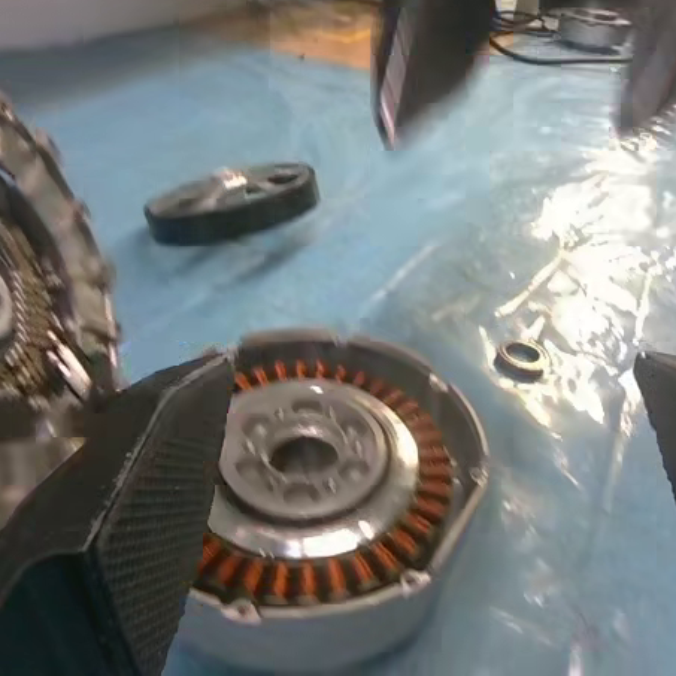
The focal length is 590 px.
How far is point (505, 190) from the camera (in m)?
0.346
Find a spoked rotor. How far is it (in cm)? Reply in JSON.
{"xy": [229, 203], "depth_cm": 25.5}
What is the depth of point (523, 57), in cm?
63.7
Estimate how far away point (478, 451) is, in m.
0.139
